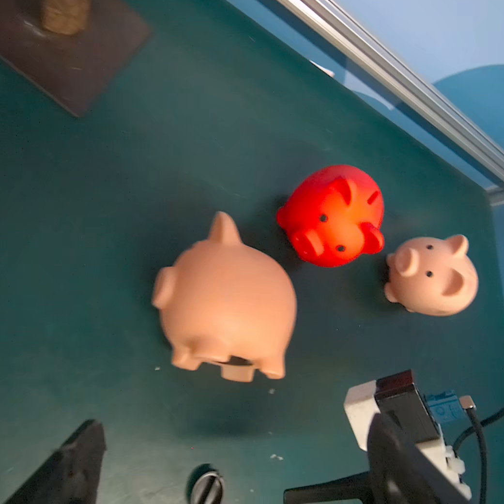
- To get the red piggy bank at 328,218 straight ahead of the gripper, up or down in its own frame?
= down
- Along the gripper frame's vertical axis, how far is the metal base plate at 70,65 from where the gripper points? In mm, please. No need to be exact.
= up by 78
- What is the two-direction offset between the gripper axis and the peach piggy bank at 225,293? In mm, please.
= left by 7, then down by 61
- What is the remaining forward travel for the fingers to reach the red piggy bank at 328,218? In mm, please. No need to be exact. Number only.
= 240
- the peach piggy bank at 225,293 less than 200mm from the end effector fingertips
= Yes.
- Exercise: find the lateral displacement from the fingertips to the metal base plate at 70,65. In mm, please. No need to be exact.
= left by 153
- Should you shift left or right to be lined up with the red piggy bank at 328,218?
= right
